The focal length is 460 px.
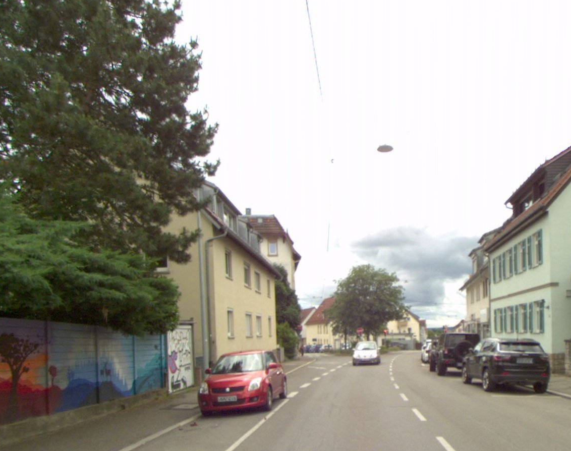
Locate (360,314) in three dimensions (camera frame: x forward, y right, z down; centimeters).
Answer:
(5081, 868, 986)

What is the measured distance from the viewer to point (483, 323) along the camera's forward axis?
2975 centimetres

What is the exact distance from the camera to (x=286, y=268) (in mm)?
51529

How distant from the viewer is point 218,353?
19.6 metres

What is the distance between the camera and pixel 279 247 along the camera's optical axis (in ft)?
171

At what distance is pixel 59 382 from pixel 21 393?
3.55ft

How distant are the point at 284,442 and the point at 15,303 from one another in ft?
14.9

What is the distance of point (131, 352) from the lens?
40.8 ft

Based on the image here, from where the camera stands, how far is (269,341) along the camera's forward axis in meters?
32.1

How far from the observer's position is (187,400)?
14.0m

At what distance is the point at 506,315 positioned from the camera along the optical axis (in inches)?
930

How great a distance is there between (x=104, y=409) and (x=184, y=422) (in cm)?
186

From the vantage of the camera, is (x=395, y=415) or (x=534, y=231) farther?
(x=534, y=231)

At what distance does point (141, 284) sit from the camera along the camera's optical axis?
1000 centimetres

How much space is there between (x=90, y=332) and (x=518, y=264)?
64.2ft

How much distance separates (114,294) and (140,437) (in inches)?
112

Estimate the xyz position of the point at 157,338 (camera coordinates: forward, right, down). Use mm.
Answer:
(13684, -3665, 3329)

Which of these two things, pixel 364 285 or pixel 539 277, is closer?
pixel 539 277

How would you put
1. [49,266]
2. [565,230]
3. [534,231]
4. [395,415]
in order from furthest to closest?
[534,231] > [565,230] > [395,415] > [49,266]

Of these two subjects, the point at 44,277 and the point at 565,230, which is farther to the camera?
the point at 565,230

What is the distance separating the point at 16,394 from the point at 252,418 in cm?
457

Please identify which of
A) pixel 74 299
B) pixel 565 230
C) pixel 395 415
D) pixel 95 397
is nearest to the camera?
pixel 74 299

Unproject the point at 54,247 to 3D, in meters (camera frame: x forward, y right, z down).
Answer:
(7.84, -3.50, 0.44)
